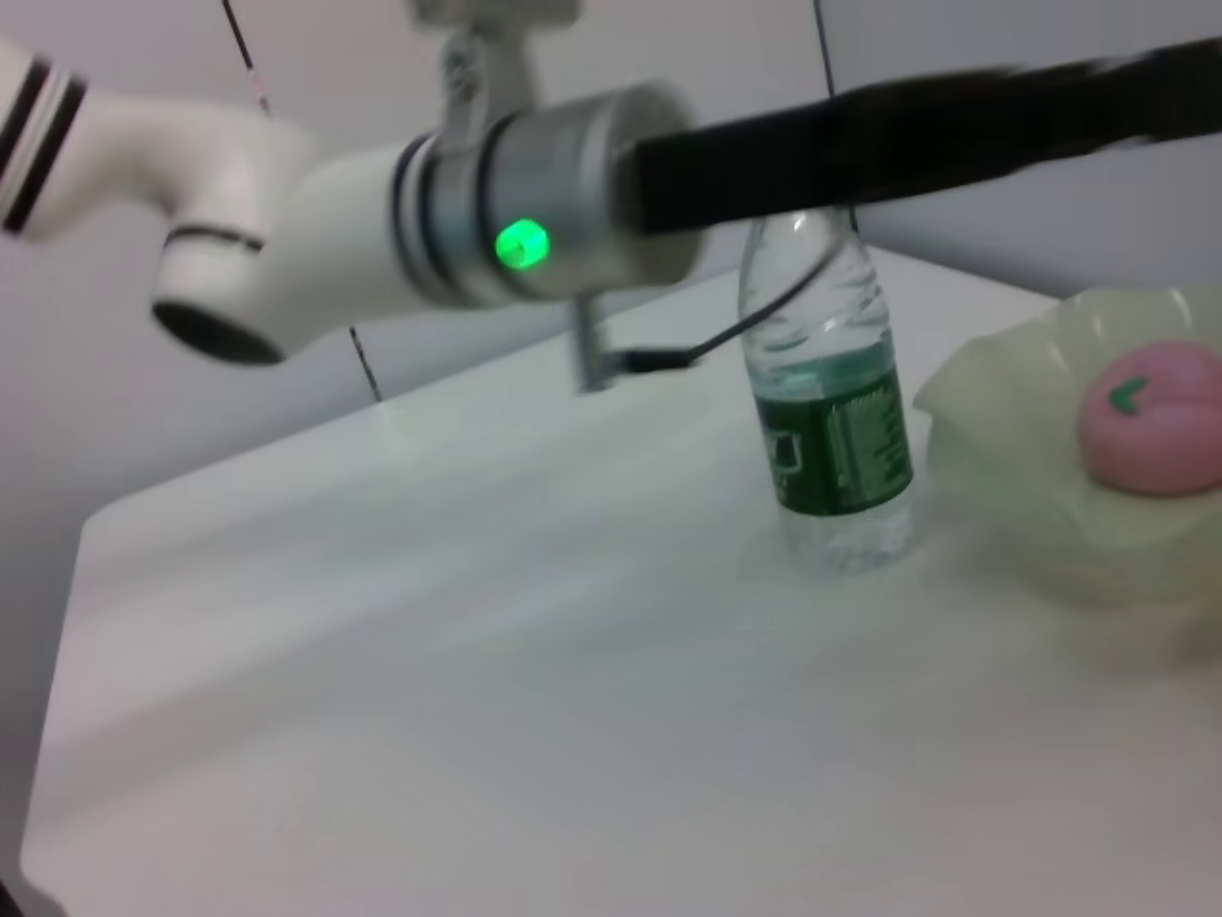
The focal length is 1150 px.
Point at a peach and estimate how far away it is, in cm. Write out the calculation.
Location: (1150, 411)
Endpoints: (1149, 344), (1149, 495)
Size in pixels = 495 − 344 = 151 px
Actual size ≈ 6.5 cm
Distance = focal length × actual size / size in pixels = 1150 × 6.5 / 151 = 49.5 cm
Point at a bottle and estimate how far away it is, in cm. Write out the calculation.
Location: (835, 411)
Endpoints: (754, 401), (898, 378)
Size in pixels = √((898 − 754)² + (401 − 378)²) = 146 px
Actual size ≈ 5.8 cm
Distance = focal length × actual size / size in pixels = 1150 × 5.8 / 146 = 45.7 cm
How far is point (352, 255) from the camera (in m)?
0.401
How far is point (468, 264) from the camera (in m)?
0.382
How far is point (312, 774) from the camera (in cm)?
46.7
